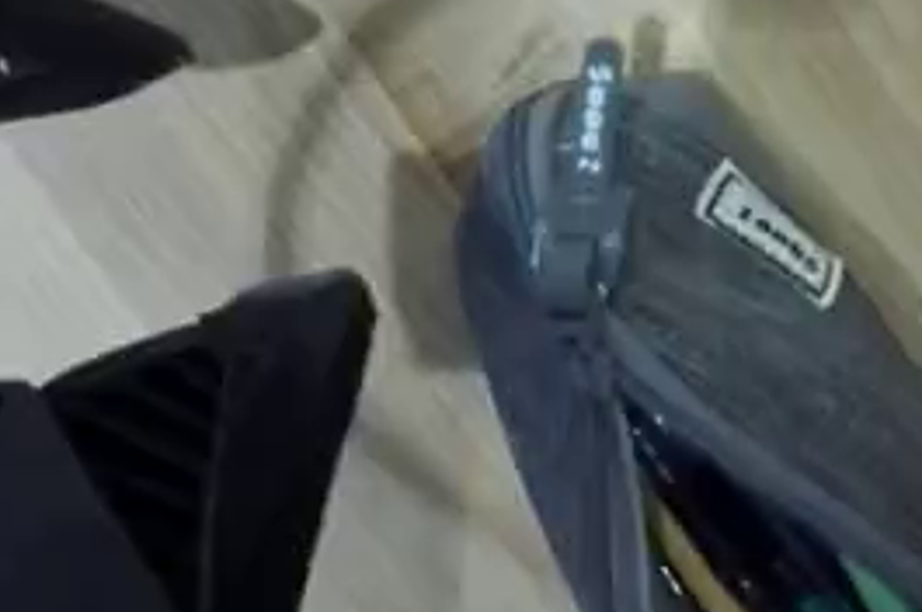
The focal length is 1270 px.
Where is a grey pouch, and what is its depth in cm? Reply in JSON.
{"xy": [662, 300], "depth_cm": 24.7}
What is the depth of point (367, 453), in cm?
34.2
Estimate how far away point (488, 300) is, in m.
0.297
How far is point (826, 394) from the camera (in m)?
0.251
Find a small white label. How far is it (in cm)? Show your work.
Pixel: (739, 210)
Endpoints: (708, 182), (837, 298)
Size in the image = sqrt((837 - 708)**2 + (298 - 182)**2) = 173 px
True size ~ 3.8 cm
Distance from the camera = focal length * true size / size in the image = 1270 * 3.8 / 173 = 27.9 cm
